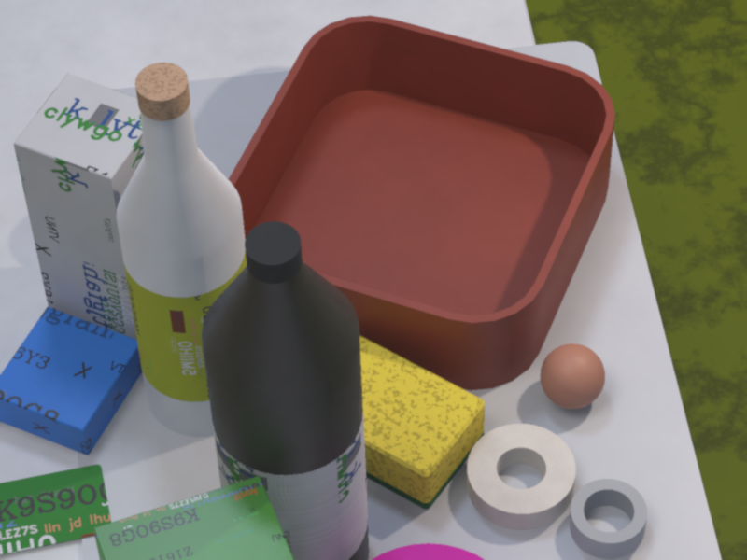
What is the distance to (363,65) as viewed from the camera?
1.71 metres

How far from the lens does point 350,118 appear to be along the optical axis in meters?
1.71

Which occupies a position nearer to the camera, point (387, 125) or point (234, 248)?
point (234, 248)

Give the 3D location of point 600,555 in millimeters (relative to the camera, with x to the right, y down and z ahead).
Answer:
(143, 174, 1476)

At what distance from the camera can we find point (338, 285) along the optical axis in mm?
1524

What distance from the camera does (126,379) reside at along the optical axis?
1.55 metres

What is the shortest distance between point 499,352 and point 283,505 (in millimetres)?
233

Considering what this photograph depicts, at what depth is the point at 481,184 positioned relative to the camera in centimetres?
166.9

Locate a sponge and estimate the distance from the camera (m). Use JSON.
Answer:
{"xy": [415, 426], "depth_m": 1.495}

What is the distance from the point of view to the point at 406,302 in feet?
4.97

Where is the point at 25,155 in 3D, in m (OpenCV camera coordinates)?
(-0.216, -0.078, 1.457)

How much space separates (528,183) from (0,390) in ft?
1.33

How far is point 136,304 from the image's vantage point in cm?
145.5

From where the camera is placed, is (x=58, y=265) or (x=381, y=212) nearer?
(x=58, y=265)

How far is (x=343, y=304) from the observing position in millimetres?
1295

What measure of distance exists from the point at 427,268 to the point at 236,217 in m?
0.24

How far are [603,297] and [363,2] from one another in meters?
0.34

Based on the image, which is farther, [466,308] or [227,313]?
[466,308]
